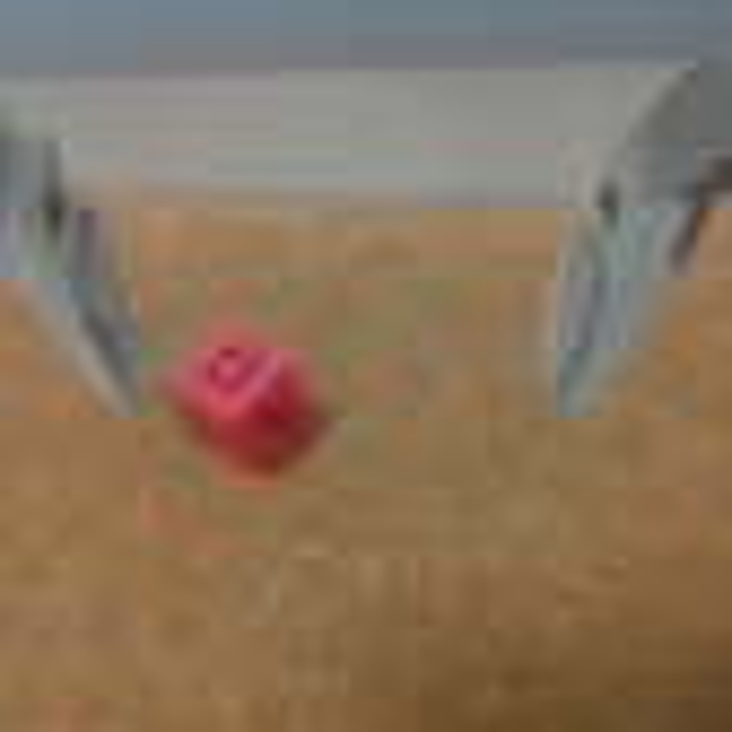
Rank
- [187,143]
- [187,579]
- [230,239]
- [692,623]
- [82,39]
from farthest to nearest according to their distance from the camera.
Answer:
[82,39] > [187,143] > [230,239] > [187,579] > [692,623]

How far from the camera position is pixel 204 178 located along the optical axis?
0.456m

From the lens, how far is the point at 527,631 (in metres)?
0.291

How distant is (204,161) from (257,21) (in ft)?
0.311

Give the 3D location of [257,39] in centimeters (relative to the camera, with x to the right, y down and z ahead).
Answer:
(-6.5, -18.1, 50.7)

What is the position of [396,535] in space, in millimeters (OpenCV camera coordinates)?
(7, 58, 317)

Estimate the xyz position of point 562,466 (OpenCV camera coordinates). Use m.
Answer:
(0.067, 0.036, 0.330)

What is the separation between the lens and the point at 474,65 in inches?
19.46

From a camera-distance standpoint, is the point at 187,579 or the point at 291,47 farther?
the point at 291,47

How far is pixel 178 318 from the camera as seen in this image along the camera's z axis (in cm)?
39.5

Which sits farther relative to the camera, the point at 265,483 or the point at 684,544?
the point at 265,483

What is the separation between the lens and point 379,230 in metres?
0.422

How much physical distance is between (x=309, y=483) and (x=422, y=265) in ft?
0.396

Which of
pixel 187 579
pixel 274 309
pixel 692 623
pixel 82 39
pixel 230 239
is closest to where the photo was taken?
pixel 692 623

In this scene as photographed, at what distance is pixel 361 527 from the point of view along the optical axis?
0.320m

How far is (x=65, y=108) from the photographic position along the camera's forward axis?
19.71 inches

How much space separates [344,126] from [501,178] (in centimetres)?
9.0

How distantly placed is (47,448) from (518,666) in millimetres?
194

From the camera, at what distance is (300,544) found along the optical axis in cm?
31.8

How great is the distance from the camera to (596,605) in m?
0.295

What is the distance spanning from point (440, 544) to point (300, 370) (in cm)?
9.7

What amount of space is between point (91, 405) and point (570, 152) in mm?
253

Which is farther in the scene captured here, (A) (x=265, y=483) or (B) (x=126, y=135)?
(B) (x=126, y=135)
